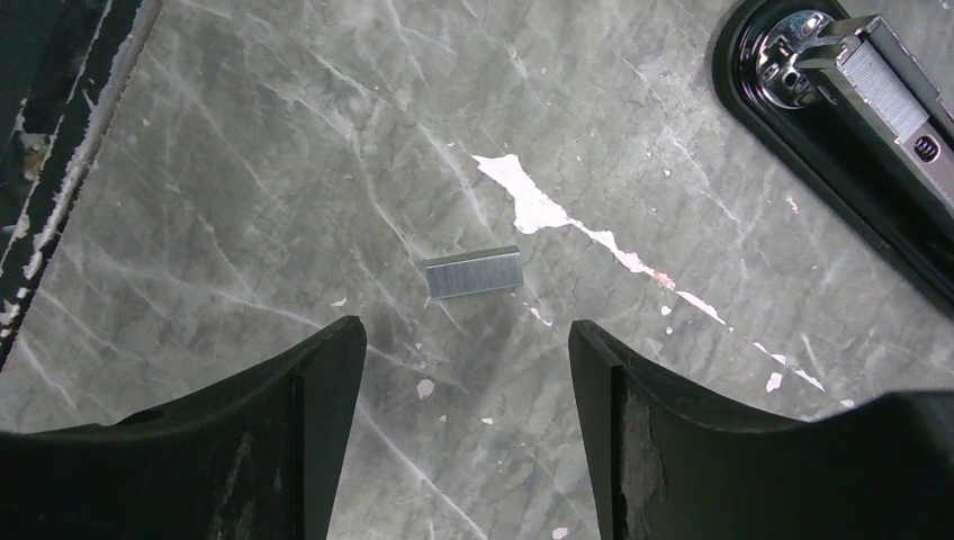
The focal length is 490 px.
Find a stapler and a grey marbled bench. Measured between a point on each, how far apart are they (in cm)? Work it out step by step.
Stapler: at (833, 158), depth: about 16.2 cm
Grey marbled bench: at (225, 169), depth: about 15.8 cm
Offset in the image plane: about 20.1 cm
Depth offset = 16.2 - 15.8 = 0.4 cm
Distance = sqrt(offset in the image plane^2 + depth offset^2) = sqrt(20.1^2 + 0.4^2) = 20.1 cm
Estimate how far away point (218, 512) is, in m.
0.068
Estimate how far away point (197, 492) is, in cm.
6.3
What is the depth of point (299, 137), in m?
0.157
